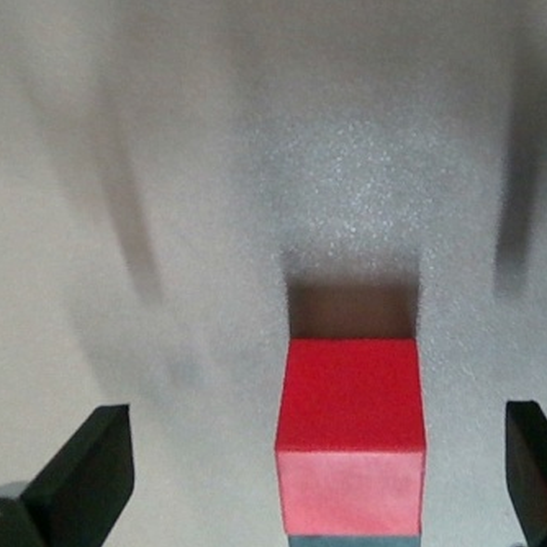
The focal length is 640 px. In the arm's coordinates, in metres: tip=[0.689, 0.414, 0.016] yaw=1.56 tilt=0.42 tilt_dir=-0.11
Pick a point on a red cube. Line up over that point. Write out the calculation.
Red cube: at (351, 434)
Where the gripper would land: (318, 413)
Gap right in the image ≈ 0.009 m
Gap up in the image ≈ 0.008 m, after correcting for the viewing angle (in raw pixels, the point is below the landing spot)
Image right, in the arm's axes = (cos(yaw), sin(yaw)) = (cos(1.56), sin(1.56)) = (0.011, 1.000)
Image up, in the arm's axes = (-sin(yaw), cos(yaw)) = (-1.000, 0.011)
Move = gap right × image right + gap up × image up = 0.009 × (0.011, 1.000) + 0.008 × (-1.000, 0.011) = (-0.008, 0.009) m
Goal = tip + move = (0.689, 0.414) + (-0.008, 0.009) = (0.681, 0.423) m
Distance to move = √((-0.008)² + 0.009²) = 0.012 m
Already lined up (within 0.02 m)? 0.012 < 0.02, so yes
